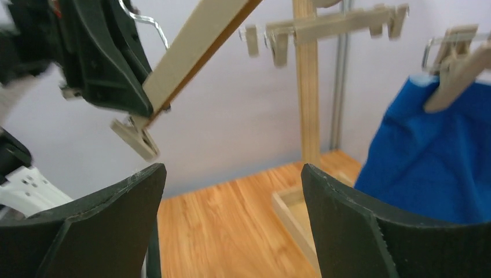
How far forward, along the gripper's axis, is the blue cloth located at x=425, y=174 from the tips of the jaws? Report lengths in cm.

3.4

